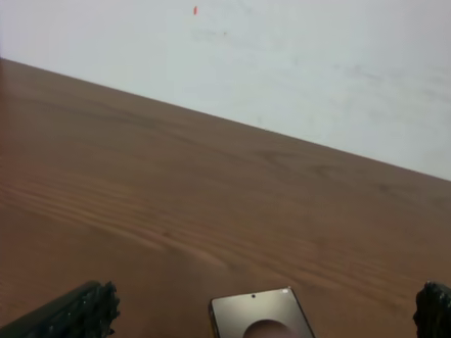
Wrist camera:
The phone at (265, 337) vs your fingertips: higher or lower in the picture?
lower
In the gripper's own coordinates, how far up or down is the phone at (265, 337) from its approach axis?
0.149 m down
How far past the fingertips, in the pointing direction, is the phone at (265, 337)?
0.108 m
